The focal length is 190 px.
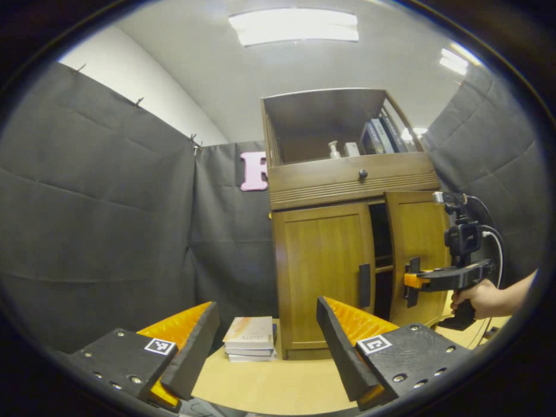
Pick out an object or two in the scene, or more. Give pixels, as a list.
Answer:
- small round knob (361, 174)
- bench (272, 382)
- small pale bottle (333, 149)
- open shelf (325, 127)

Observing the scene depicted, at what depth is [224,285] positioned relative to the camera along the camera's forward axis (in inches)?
31.97

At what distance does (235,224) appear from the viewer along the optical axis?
86.5cm

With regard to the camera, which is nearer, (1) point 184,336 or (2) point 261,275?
(1) point 184,336

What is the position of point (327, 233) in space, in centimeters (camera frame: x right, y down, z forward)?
(10.5, 6.1, 38.8)

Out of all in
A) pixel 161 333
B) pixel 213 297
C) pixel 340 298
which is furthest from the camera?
pixel 213 297

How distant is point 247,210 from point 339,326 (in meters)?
0.817

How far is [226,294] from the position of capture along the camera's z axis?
80.4 cm

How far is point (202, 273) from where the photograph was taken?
2.676ft

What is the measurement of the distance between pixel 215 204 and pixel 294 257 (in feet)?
2.018

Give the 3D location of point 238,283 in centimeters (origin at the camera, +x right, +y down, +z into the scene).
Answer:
(-18.1, 40.4, 81.6)

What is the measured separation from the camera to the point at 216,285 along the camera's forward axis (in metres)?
0.810

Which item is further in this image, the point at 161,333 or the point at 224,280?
the point at 224,280

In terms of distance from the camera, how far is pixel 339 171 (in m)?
0.400

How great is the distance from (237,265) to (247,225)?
21.8 centimetres

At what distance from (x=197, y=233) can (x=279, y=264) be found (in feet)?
1.989

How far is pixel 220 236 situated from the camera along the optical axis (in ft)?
2.799

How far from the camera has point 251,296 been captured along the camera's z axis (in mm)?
807
